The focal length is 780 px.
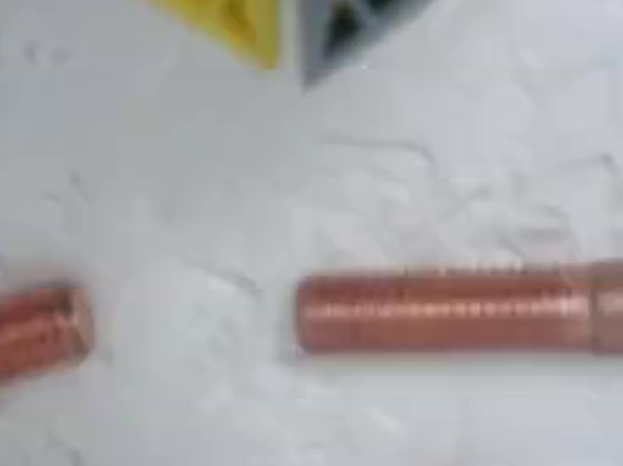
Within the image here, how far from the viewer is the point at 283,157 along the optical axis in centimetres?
14.5

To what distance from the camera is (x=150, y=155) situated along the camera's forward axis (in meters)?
0.145

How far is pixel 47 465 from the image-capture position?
0.147m

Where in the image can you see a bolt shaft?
[450, 306]

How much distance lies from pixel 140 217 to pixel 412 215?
5.1 centimetres

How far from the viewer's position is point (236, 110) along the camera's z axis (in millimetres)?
144

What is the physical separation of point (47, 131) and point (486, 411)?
0.096 metres

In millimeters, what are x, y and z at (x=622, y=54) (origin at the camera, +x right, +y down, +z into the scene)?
(55, -32, 143)

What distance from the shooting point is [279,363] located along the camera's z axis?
0.479 feet

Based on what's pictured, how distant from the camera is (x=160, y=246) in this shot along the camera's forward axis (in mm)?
145

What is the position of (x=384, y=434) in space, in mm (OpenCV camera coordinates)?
(13, 37, 146)

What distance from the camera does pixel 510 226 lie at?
144mm

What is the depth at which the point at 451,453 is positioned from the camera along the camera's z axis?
0.146 meters

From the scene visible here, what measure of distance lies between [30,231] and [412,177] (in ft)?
0.237

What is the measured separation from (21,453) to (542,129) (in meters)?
0.114
